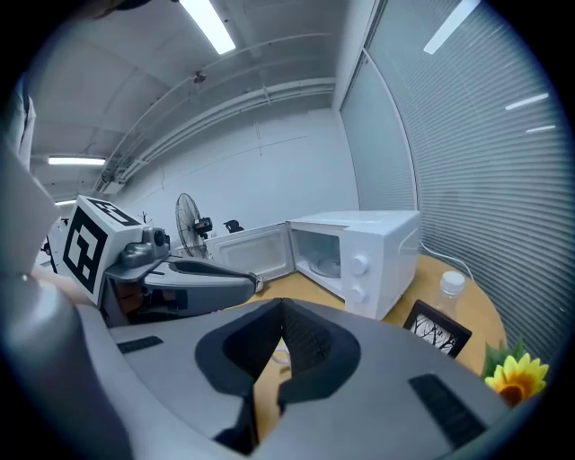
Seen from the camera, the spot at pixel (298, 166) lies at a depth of 2.09 m.
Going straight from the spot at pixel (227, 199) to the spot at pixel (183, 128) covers 1.55 m.
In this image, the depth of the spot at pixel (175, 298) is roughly 0.08 m.
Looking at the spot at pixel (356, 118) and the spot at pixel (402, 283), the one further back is the spot at pixel (356, 118).
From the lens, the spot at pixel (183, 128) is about 1.69 m away.
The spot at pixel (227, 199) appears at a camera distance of 2.30 m.
